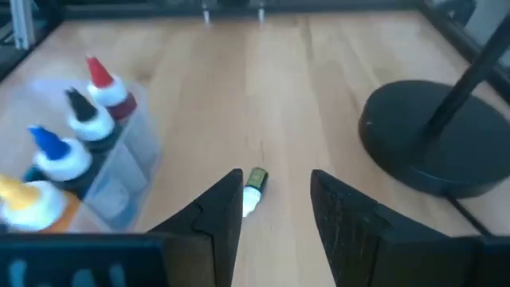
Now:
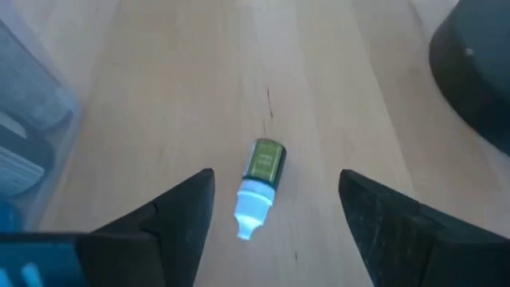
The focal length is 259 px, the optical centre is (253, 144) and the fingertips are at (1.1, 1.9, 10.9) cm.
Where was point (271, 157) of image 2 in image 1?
[259, 176]
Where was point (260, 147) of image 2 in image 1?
[254, 170]
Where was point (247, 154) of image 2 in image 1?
[248, 176]
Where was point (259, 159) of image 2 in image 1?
[253, 176]
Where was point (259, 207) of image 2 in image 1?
[252, 199]
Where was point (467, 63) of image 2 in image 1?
[369, 130]
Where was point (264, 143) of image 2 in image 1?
[256, 169]
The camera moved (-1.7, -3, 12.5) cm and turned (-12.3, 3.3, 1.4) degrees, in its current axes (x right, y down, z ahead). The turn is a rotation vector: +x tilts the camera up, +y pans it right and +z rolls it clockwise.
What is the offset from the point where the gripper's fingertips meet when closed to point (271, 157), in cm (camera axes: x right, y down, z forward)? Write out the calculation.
Same point in image 1: (259, 176)
Lens distortion: small
Corrected for the turn = (259, 176) rotated by (12.3, -3.3, -1.4) degrees = (244, 120)
Disparity in y = 120 - 157 = -37 px
Pixels from centre = 120 - 144 = -24 px
Depth = (focal length × move down - pixels from centre × move ahead) / disparity = (259 × (-3) - (-24) × 12.5) / (-37) = (-777 - (-300)) / (-37) = -477 / (-37) = 12.9 cm
Right of the camera = (x - centre x) × depth / focal length = (271 - 253) × 12.9 / 259 = 0.9 cm
Down from the camera = (y - centre y) × depth / focal length = (157 - 144) × 12.9 / 259 = 0.6 cm
Offset = (right, down, depth) - fingertips = (0.9, 0.6, 12.9) - (1.1, 1.9, 10.9) = (-0.2, -1.3, 2.0) cm
Is that point where the fingertips would close? no
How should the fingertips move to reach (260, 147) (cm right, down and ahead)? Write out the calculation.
Same point in image 1: (254, 170)
Lens distortion: small
Corrected for the turn = (254, 170) rotated by (12.3, -3.3, -1.4) degrees = (239, 114)
Disparity in y = 114 - 147 = -33 px
Pixels from centre = 114 - 144 = -30 px
Depth = (focal length × move down - pixels from centre × move ahead) / disparity = (259 × (-3) - (-30) × 12.5) / (-33) = (-777 - (-375)) / (-33) = -402 / (-33) = 12.2 cm
Right of the camera = (x - centre x) × depth / focal length = (260 - 253) × 12.2 / 259 = 0.3 cm
Down from the camera = (y - centre y) × depth / focal length = (147 - 144) × 12.2 / 259 = 0.1 cm
Offset = (right, down, depth) - fingertips = (0.3, 0.1, 12.2) - (1.1, 1.9, 10.9) = (-0.8, -1.8, 1.3) cm
Is that point where the fingertips would close? no
